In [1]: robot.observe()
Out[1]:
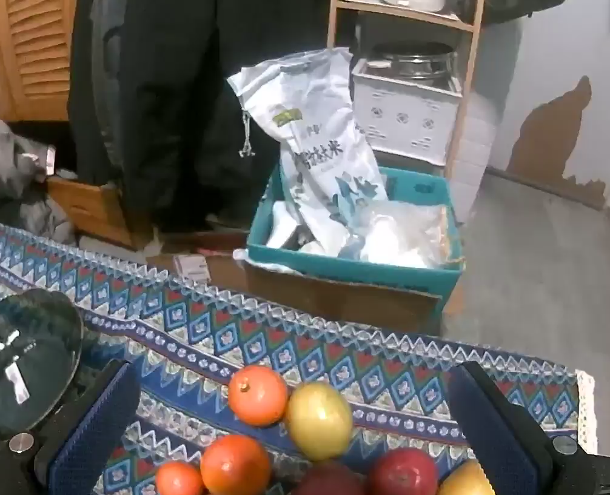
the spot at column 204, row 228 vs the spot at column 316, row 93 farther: the spot at column 204, row 228
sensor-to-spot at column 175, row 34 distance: 0.524 m
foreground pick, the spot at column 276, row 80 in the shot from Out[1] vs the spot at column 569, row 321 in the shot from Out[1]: the spot at column 276, row 80 in the shot from Out[1]
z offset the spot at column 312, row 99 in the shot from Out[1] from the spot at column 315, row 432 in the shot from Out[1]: 0.297 m
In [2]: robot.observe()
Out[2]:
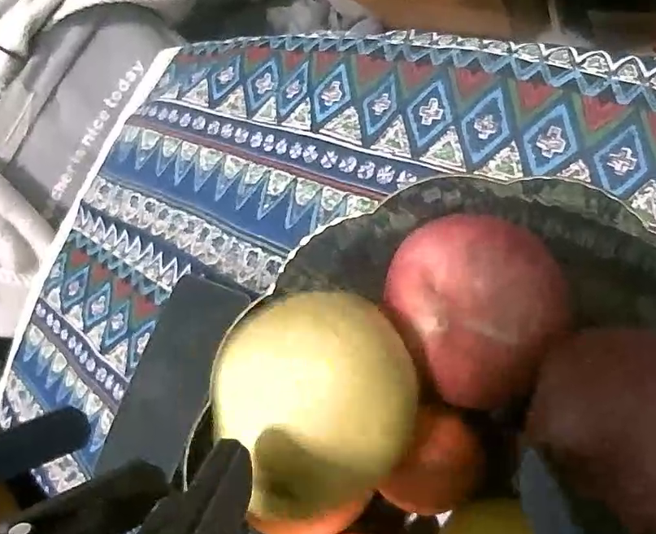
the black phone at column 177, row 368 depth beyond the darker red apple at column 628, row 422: 0.195 m
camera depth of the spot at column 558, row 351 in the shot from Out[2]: 0.141 m
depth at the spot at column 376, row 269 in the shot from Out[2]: 0.220 m
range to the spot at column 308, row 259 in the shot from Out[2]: 0.233 m
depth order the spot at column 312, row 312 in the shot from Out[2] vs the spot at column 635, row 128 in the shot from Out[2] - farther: the spot at column 635, row 128 in the shot from Out[2]
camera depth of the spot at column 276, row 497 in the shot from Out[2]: 0.135 m
